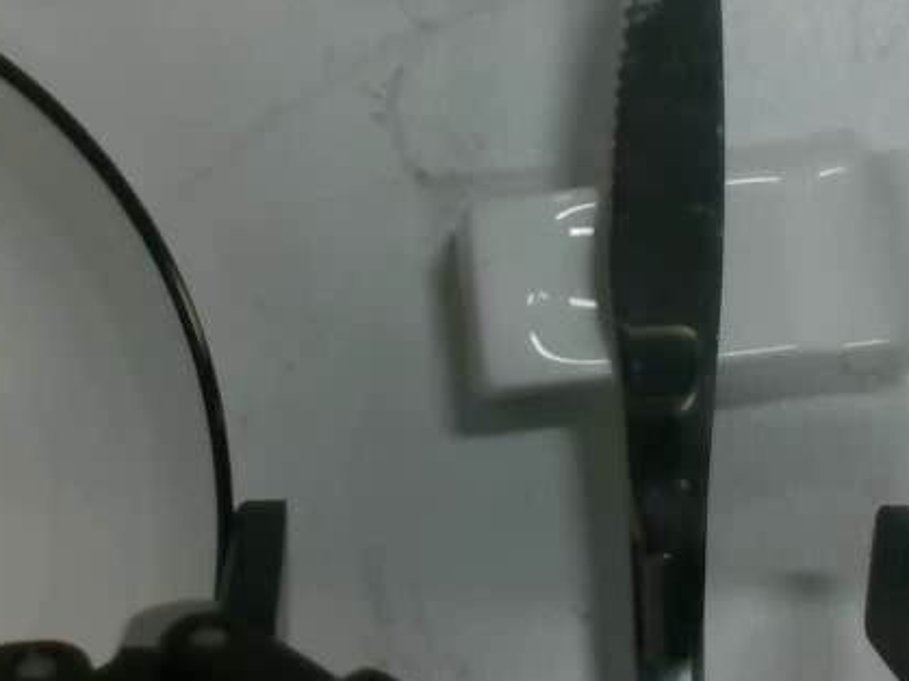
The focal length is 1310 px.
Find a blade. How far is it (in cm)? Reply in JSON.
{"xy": [667, 155], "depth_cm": 20.3}
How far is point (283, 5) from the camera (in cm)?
22.7
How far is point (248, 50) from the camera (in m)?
0.23
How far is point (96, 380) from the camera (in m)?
0.22
